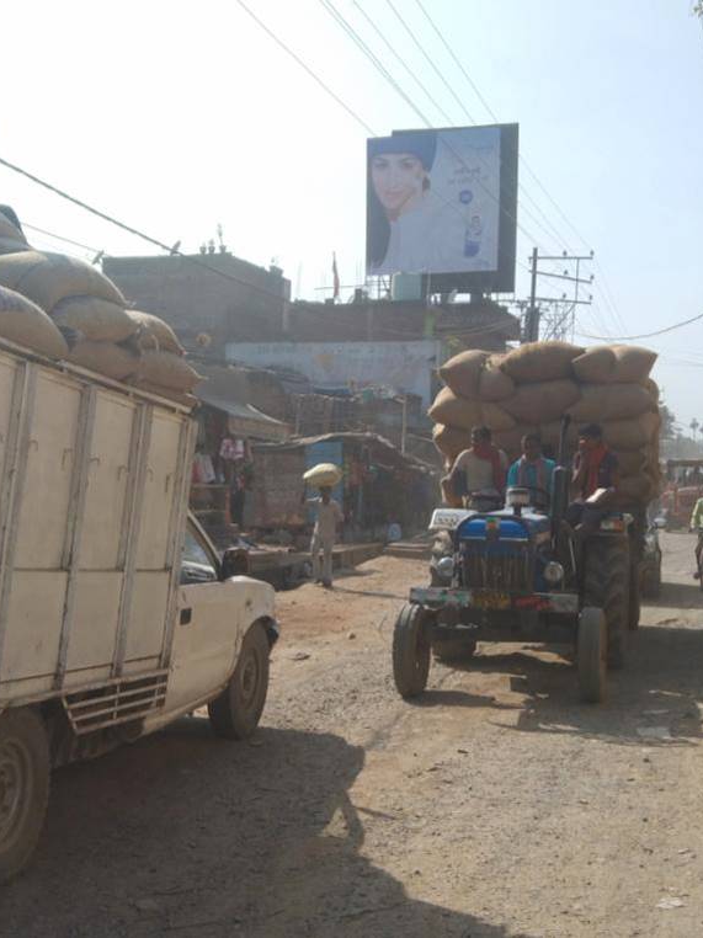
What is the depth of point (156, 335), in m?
7.250
